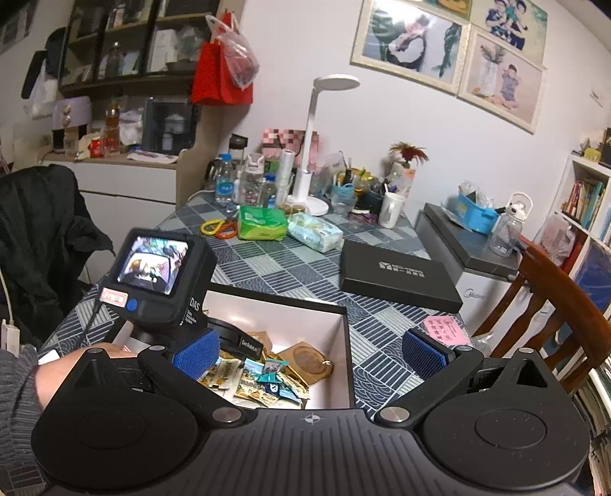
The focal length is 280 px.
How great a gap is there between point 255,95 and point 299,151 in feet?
1.163

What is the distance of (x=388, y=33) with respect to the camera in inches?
36.88

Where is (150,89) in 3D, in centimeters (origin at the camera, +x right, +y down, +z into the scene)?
(-80.0, -85.7, 104.9)

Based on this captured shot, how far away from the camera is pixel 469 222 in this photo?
108.3cm

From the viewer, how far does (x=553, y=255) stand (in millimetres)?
1222

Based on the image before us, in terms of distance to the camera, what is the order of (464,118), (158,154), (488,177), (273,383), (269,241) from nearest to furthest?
1. (273,383)
2. (269,241)
3. (158,154)
4. (464,118)
5. (488,177)

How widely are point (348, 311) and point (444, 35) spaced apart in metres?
1.307

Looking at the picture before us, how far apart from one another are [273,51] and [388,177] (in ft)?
2.572

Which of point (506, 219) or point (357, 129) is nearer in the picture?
point (506, 219)

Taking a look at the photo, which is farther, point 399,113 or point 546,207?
point 546,207

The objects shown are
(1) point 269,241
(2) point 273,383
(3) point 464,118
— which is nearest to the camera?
(2) point 273,383

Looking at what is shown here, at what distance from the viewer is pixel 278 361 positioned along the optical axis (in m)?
0.384

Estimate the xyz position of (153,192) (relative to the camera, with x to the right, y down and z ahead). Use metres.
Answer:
(-0.630, -0.279, 0.987)

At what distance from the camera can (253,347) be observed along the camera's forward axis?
26.0 centimetres

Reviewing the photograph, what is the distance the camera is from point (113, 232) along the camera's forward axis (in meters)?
1.094

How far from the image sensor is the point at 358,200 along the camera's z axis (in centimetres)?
116.4

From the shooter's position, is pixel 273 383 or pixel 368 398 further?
pixel 368 398

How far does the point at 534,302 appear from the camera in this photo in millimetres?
670

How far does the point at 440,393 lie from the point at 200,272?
18.4 centimetres

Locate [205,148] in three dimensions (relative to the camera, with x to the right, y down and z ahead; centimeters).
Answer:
(-46.7, -49.8, 112.1)

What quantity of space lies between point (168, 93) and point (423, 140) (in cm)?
124.2

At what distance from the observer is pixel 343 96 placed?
112.0 centimetres

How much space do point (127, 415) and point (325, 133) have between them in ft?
4.369
